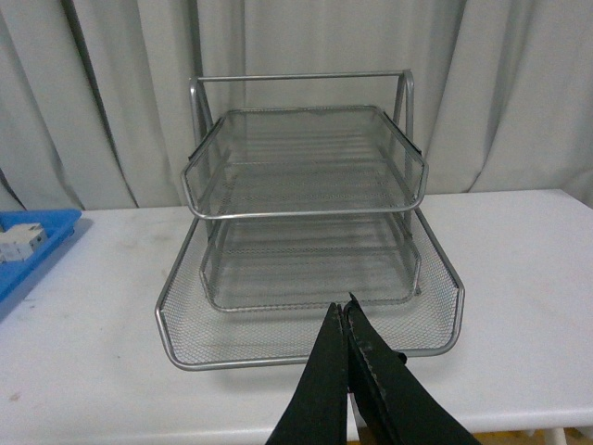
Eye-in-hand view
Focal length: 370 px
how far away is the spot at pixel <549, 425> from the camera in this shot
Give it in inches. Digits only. 14.0
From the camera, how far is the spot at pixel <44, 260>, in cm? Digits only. 60.5
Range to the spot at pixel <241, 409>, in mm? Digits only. 367
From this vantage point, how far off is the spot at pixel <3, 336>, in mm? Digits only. 466
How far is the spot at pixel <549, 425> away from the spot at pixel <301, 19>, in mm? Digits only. 605
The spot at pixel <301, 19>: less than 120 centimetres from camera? Yes
